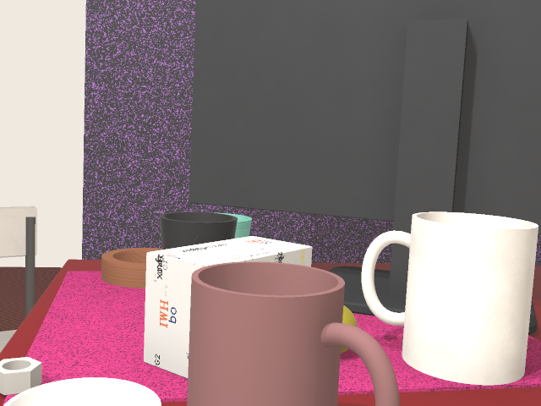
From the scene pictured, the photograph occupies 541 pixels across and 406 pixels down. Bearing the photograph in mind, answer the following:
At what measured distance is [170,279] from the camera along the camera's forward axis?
423 millimetres

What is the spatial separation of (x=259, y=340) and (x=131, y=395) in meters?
0.14

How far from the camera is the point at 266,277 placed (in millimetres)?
332

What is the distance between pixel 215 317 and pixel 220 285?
2.01 inches

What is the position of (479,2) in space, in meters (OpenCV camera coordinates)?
(0.202, -0.194, 0.610)

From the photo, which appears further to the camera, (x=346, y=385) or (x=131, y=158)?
(x=131, y=158)

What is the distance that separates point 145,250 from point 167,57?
39.5cm

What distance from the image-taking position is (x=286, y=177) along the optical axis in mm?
691

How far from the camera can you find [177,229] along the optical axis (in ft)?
1.68

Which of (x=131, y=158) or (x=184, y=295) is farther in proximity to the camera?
(x=131, y=158)

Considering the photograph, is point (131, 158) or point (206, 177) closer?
point (206, 177)

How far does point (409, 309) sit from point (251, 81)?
1.099 ft

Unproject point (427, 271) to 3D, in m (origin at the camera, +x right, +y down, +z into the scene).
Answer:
(0.111, 0.048, 0.446)

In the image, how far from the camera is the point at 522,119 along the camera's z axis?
606 millimetres

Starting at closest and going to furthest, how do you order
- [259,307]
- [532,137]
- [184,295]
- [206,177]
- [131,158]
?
[259,307] → [184,295] → [532,137] → [206,177] → [131,158]

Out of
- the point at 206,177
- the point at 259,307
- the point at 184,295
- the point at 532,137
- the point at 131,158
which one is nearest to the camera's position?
the point at 259,307

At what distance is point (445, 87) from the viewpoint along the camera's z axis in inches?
23.69

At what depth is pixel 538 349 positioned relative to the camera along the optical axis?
51.5cm

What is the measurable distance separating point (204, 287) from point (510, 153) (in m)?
0.43

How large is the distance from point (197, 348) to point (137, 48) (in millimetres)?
796

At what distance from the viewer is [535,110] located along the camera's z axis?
60.1 centimetres

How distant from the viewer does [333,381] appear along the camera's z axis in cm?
28.7

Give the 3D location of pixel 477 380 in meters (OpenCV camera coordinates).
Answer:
(0.142, 0.122, 0.433)
